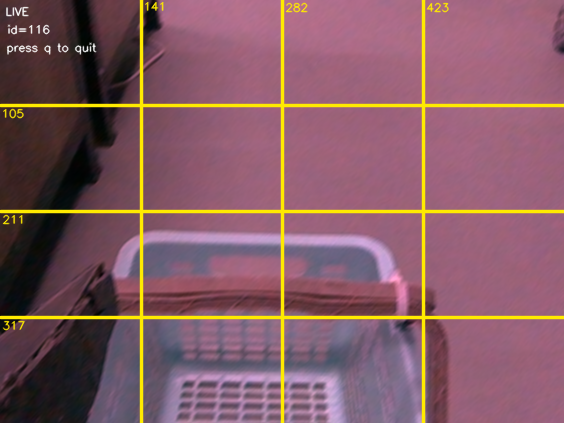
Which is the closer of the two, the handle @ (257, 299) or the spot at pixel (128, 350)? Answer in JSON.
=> {"estimate": "handle @ (257, 299)"}
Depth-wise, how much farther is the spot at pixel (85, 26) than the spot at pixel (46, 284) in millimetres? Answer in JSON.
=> {"estimate_mm": 141}
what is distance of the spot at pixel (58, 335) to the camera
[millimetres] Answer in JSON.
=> {"estimate_mm": 84}
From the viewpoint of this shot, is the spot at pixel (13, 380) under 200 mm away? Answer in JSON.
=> {"estimate": true}
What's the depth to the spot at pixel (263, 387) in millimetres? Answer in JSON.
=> {"estimate_mm": 702}
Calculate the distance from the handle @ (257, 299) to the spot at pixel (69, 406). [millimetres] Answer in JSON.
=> {"estimate_mm": 325}
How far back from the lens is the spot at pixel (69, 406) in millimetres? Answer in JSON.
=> {"estimate_mm": 87}
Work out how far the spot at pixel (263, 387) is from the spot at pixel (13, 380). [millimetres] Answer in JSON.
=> {"estimate_mm": 656}
